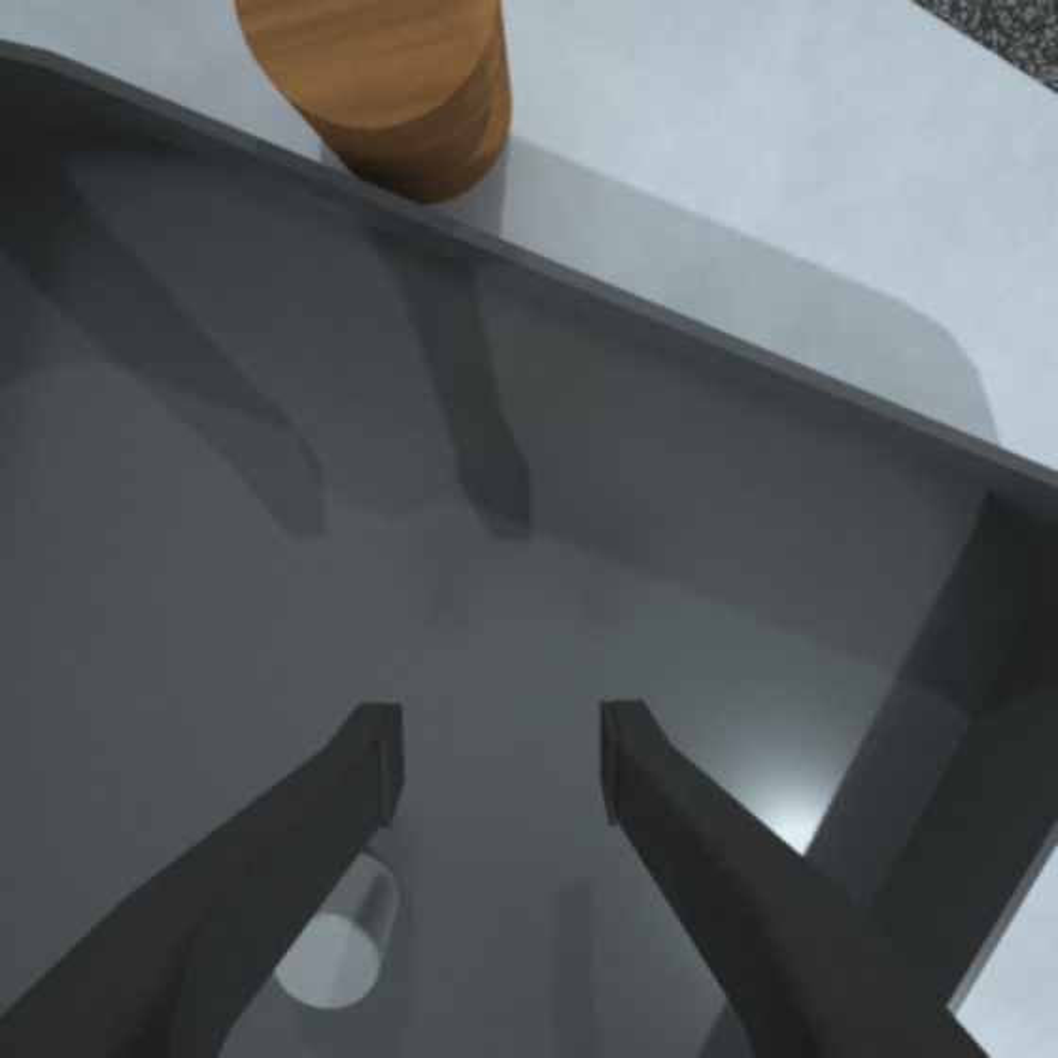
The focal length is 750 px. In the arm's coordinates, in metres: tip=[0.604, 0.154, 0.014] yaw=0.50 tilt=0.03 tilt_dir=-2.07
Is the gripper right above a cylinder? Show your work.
Cylinder: pixel (342, 939)
Where the gripper would land: (511, 658)
Offset right in the image ≈ -0.044 m
Offset up in the image ≈ -0.065 m
Image right, in the arm's axes = (cos(yaw), sin(yaw)) = (cos(0.50), sin(0.50)) = (0.878, 0.479)
Image up, in the arm's axes = (-sin(yaw), cos(yaw)) = (-0.479, 0.878)
Move = offset right * image right + offset up * image up = -0.044 * (0.878, 0.479) + (-0.065) * (-0.479, 0.878) = (-0.007, -0.078) m
Target = tip + move = (0.604, 0.154) + (-0.007, -0.078) = (0.597, 0.076) m
Length of the move = sqrt((-0.007)^2 + (-0.078)^2) = 0.078 m
Lined up (within 0.02 m)? 0.078 >= 0.02, so no
